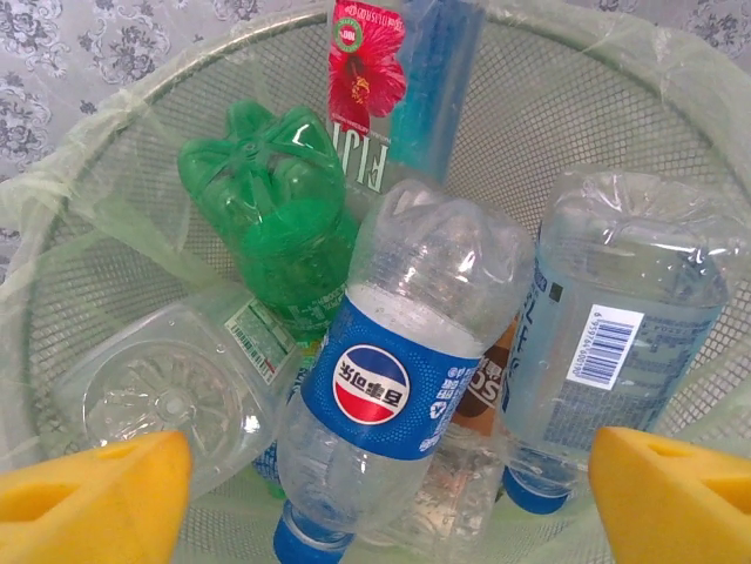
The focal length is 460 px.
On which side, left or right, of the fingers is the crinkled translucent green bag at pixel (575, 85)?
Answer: The crinkled translucent green bag at pixel (575, 85)? right.
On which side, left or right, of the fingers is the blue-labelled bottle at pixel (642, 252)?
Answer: The blue-labelled bottle at pixel (642, 252)? right.
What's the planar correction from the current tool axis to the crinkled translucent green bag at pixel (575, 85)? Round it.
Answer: Move 8 centimetres right and 6 centimetres up.
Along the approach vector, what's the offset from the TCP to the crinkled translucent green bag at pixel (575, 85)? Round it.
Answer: About 15 centimetres, forward only.
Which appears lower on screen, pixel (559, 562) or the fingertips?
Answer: Pixel (559, 562) is lower in the picture.
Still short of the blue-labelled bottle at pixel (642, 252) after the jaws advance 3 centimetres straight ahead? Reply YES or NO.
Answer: YES
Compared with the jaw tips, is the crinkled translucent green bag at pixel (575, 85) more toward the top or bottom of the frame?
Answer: The crinkled translucent green bag at pixel (575, 85) is closer to the top edge than the jaw tips.
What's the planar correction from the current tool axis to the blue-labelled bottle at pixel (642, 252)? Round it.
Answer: Go 7 centimetres right and 2 centimetres up.
